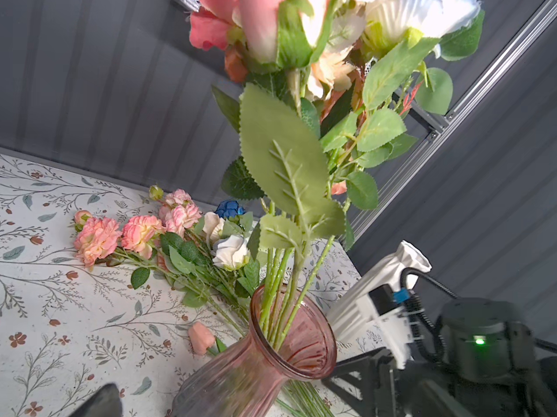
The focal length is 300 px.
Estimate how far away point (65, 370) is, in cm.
34.6
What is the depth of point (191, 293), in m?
0.515
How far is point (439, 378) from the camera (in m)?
0.327
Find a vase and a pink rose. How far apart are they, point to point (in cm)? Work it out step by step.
Vase: pixel (224, 400), depth: about 30.2 cm
Pink rose: pixel (97, 239), depth: about 42.7 cm
Difference across the image: about 25.1 cm
Depth difference = 42.7 - 30.2 = 12.5 cm
Straight-line distance = sqrt(difference across the image^2 + depth difference^2) = sqrt(25.1^2 + 12.5^2) = 28.0 cm
